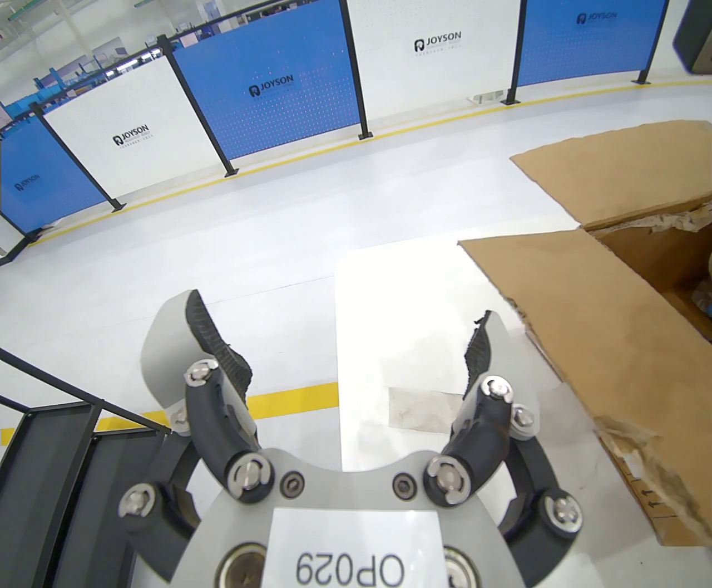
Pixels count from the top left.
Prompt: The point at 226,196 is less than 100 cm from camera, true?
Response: Nope.

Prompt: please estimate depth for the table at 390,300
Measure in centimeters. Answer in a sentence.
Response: The estimated depth of the table at 390,300 from the camera is 42.2 cm.

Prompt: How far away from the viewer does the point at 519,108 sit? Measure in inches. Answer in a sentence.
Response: Seen from the camera, the point at 519,108 lies at a depth of 93.1 in.

